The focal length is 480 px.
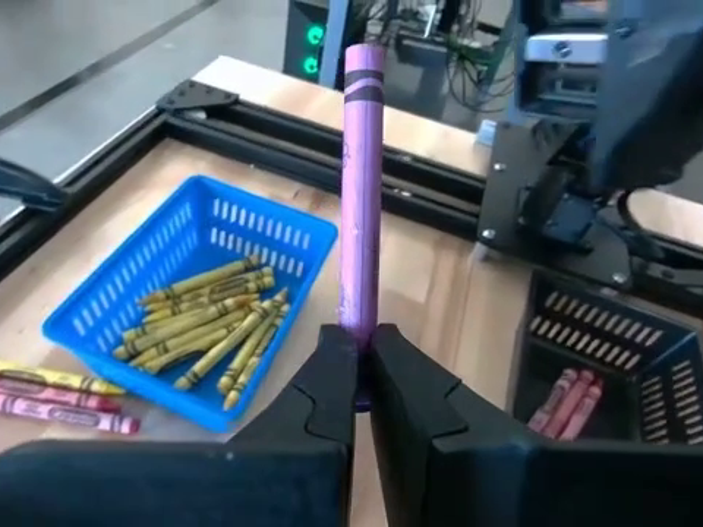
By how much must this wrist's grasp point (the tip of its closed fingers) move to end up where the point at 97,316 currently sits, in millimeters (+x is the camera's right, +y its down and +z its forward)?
(-149, 11, 152)

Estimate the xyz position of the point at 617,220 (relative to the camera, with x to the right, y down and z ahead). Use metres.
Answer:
(0.235, -0.038, 0.436)

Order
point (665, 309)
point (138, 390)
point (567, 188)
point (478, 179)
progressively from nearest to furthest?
point (138, 390), point (567, 188), point (665, 309), point (478, 179)

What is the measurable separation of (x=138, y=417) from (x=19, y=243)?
15.7 cm

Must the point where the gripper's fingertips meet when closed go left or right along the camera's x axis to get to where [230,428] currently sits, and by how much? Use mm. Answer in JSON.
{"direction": "left", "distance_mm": 72}

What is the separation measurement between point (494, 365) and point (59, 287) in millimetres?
307

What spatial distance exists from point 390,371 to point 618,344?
318 millimetres

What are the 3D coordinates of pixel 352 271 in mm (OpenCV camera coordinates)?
(0, 2, 102)

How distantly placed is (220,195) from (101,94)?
6.871ft

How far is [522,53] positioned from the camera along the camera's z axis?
0.20m

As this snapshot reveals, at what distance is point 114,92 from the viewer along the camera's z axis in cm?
205.1

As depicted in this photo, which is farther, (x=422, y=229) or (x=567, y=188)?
(x=422, y=229)

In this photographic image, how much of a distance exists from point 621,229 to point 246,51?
8.325 feet

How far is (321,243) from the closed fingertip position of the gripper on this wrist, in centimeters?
22.0

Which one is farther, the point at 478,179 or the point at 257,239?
the point at 478,179

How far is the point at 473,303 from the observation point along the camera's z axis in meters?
0.38

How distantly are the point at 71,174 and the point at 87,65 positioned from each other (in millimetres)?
2264

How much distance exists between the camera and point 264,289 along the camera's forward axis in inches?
13.21

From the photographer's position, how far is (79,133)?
71.07 inches

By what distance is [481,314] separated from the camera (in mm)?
370

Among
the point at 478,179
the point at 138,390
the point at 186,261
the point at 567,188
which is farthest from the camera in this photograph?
the point at 478,179

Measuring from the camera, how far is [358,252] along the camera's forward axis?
102 millimetres

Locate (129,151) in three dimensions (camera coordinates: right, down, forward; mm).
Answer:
(-194, -98, 400)

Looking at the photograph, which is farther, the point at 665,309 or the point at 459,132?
the point at 459,132

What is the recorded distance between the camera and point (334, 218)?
413 mm

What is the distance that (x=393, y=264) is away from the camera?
0.39 meters

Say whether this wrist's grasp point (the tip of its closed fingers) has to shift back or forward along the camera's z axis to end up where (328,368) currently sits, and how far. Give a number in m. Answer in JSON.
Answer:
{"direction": "back", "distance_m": 0.030}
